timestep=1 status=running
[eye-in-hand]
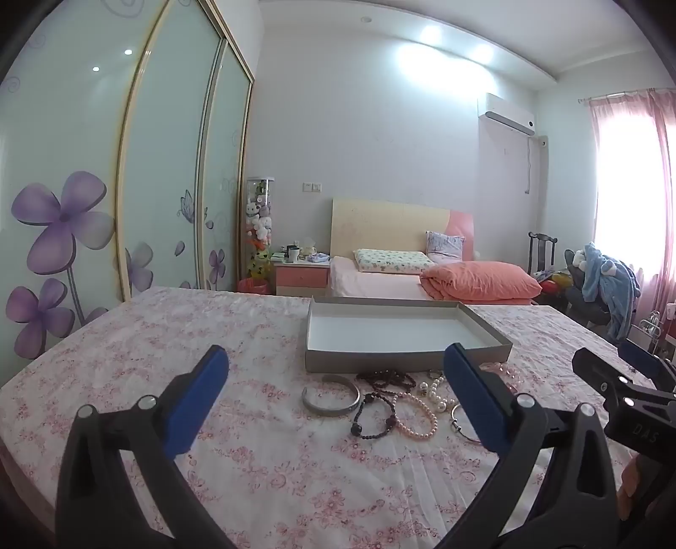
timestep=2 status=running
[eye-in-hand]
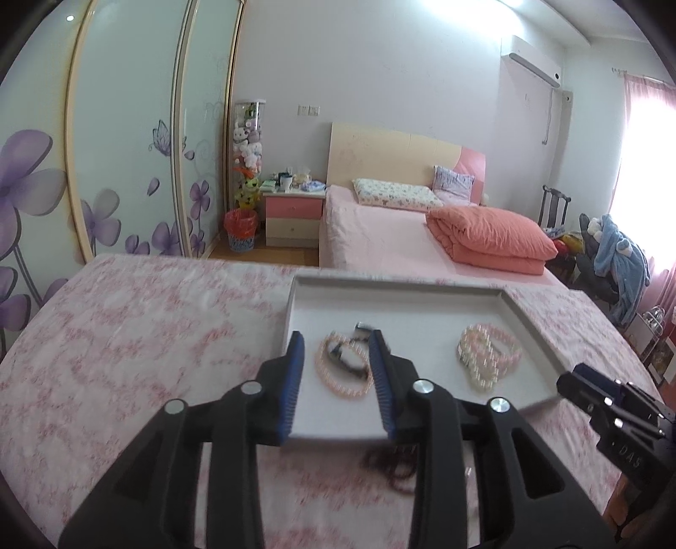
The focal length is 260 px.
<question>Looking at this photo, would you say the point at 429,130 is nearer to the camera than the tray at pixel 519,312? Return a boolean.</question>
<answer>False</answer>
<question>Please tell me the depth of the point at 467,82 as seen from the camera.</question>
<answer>Roughly 1.69m</answer>
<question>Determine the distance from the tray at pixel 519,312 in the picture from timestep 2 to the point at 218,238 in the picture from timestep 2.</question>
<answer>Roughly 2.18m</answer>
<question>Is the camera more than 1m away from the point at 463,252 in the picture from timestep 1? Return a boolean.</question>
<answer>True</answer>
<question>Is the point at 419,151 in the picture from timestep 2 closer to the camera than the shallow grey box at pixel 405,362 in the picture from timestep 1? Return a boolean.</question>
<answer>False</answer>
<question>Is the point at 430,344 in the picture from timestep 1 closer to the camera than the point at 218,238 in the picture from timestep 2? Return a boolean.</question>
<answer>True</answer>
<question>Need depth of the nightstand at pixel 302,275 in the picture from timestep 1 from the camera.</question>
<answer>Roughly 2.19m</answer>
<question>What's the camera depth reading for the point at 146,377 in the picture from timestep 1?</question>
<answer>Roughly 0.25m</answer>
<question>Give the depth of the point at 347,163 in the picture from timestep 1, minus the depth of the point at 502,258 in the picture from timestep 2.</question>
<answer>1.17m</answer>
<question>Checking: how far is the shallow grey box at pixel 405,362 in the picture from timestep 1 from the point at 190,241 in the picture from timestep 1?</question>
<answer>Roughly 1.56m</answer>
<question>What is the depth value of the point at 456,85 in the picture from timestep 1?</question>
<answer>Roughly 2.13m</answer>
